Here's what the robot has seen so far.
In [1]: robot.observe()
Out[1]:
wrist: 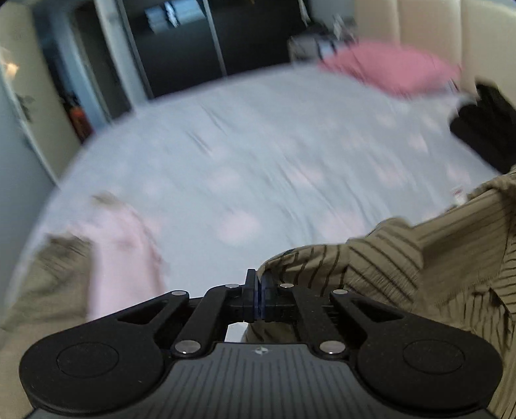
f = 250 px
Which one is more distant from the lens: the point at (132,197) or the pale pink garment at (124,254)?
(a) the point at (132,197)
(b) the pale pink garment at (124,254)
a
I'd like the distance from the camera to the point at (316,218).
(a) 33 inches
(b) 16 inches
b
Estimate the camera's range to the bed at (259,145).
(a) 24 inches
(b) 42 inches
a
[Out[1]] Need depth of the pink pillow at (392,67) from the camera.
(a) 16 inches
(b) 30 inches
b
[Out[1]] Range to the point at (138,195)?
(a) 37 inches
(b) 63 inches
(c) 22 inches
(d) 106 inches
c
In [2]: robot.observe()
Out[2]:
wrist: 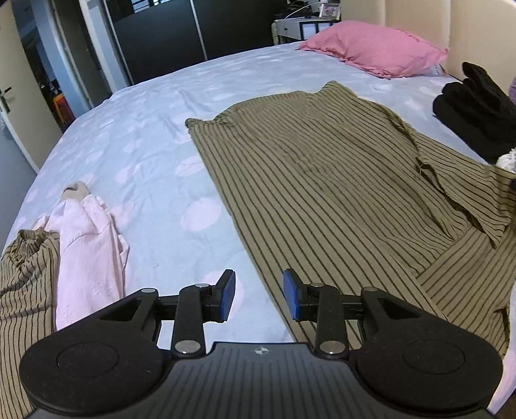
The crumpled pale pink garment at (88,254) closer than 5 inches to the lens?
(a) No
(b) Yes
a
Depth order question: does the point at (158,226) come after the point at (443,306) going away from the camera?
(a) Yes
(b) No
a
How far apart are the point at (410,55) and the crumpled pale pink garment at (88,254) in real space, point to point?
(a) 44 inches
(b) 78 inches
a
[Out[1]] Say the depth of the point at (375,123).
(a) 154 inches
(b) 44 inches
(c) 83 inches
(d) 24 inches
d
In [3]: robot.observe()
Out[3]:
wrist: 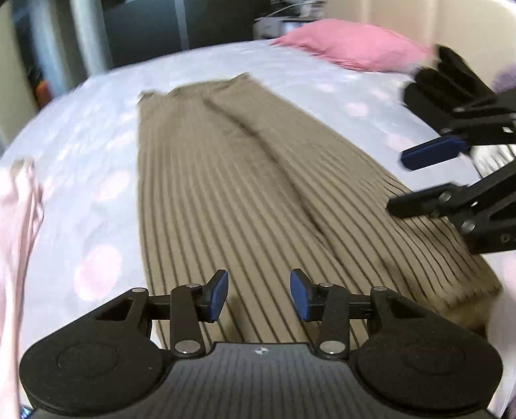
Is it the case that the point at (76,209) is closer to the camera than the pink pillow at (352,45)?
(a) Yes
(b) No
a
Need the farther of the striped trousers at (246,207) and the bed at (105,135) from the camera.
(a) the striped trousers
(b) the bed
b
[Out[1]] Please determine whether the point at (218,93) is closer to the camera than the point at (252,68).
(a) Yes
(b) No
a
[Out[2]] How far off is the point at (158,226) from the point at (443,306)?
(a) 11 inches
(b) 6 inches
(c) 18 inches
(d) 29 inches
c
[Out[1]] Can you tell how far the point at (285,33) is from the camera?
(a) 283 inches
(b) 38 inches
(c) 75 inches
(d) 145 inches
c
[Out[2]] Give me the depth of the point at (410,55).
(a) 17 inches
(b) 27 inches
b
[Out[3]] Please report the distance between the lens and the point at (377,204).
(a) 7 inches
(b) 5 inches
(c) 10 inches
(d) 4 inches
c
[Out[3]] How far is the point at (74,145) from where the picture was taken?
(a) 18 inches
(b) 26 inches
a
